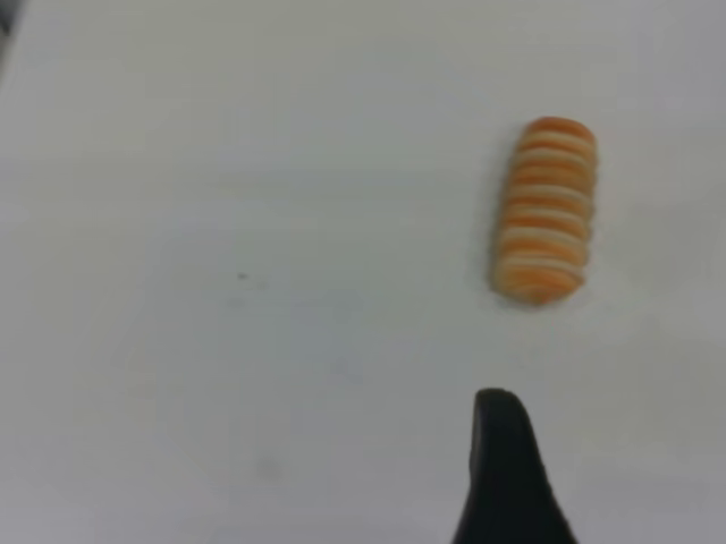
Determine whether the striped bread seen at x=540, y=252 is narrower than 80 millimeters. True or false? true
